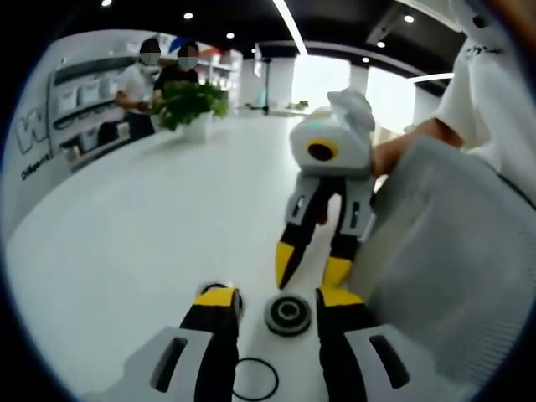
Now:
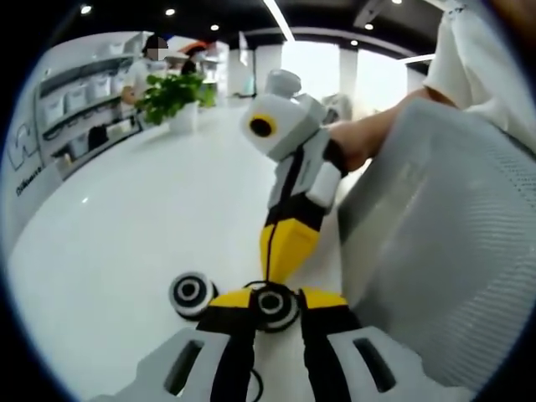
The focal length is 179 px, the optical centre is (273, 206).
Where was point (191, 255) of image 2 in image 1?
[210, 262]
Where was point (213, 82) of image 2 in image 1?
[225, 90]
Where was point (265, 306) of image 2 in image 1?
[284, 313]
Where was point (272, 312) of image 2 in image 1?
[290, 319]
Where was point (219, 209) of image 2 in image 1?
[237, 221]
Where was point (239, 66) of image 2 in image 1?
[252, 77]
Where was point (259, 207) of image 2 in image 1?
[275, 221]
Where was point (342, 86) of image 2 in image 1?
hidden
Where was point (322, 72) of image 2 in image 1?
[332, 88]
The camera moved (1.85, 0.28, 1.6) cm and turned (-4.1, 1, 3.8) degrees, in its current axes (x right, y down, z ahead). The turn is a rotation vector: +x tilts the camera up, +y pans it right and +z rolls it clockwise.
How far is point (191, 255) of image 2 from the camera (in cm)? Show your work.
In image 1: (210, 262)
Lens distortion: too large to triangulate
Depth ≈ 17.6 cm
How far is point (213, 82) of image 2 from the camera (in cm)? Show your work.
In image 1: (225, 90)
Lens distortion: too large to triangulate
Depth ≈ 318.5 cm
